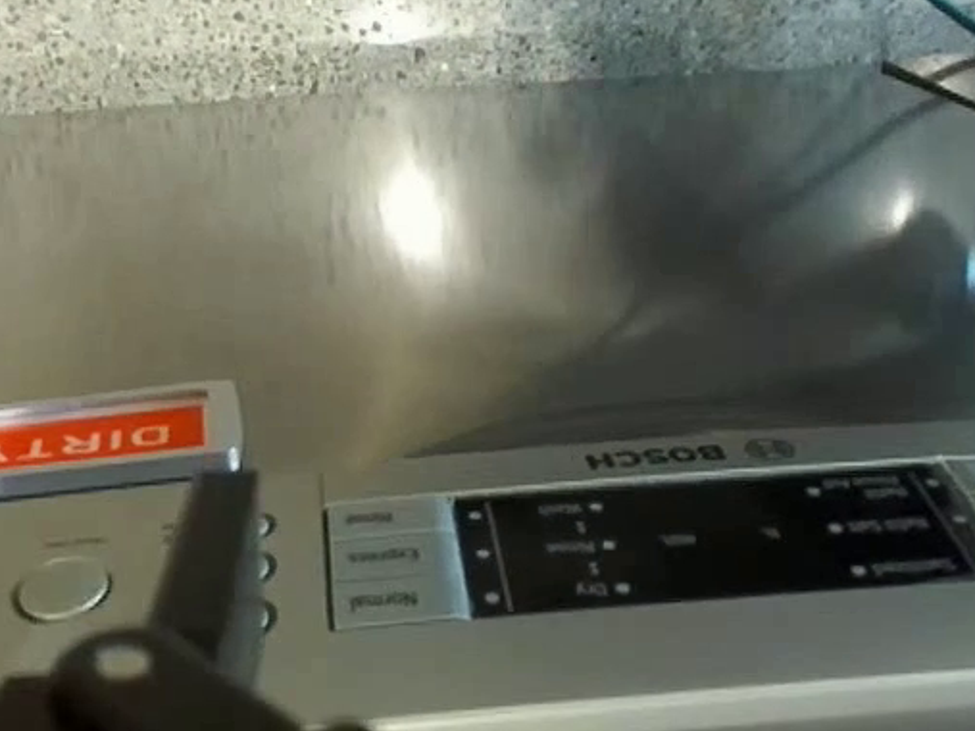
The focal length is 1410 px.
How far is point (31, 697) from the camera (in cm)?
11.7
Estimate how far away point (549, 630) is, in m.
0.296
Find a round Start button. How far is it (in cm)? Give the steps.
Position in the image: (62, 591)
Opposite edges: (14, 606), (108, 571)
Size in the image = √((108 - 14)² + (606 - 571)²) = 100 px
True size ≈ 2.2 cm
Depth = focal length · true size / size in the image = 1410 · 2.2 / 100 = 31.0 cm
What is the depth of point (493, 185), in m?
0.711
